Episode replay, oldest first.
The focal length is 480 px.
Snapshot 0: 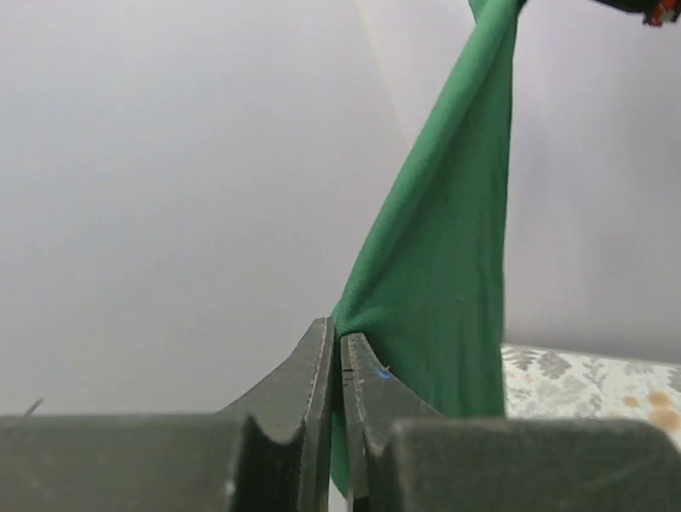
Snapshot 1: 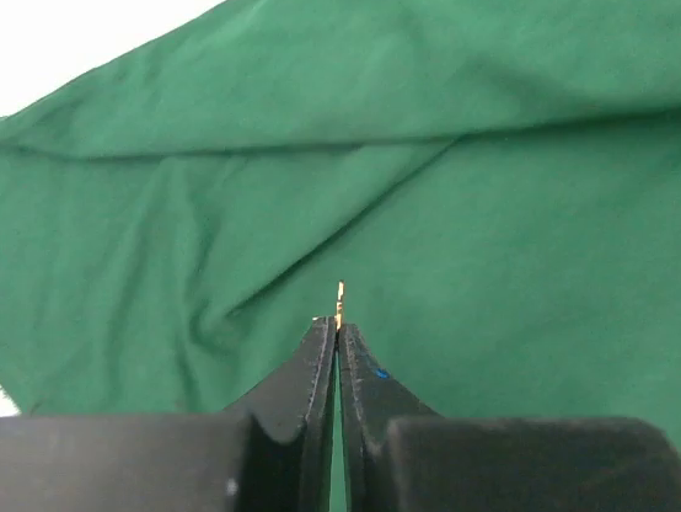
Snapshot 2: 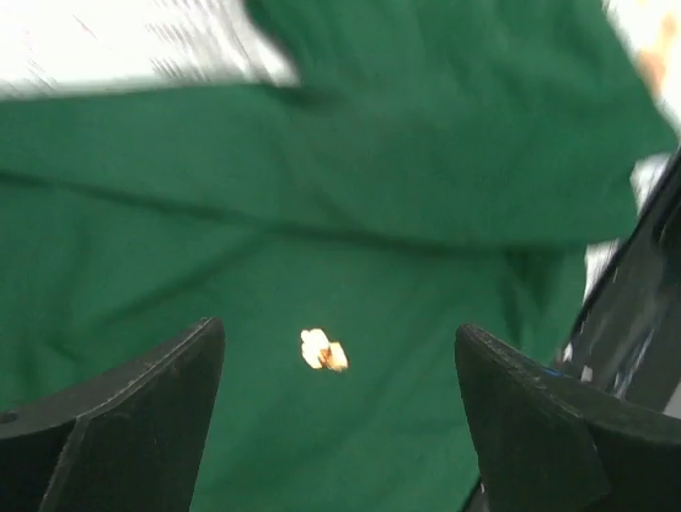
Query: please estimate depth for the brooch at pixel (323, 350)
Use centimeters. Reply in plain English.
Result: Its depth is about 31.1 centimetres.
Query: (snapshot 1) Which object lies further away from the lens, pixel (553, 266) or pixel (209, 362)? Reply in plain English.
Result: I think pixel (209, 362).
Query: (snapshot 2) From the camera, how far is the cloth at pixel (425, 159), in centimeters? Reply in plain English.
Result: Roughly 28.3 centimetres.
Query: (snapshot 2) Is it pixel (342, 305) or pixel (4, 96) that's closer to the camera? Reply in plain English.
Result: Pixel (4, 96) is nearer.
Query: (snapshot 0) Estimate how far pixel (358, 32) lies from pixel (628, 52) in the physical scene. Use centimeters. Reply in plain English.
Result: Approximately 38.3 centimetres.
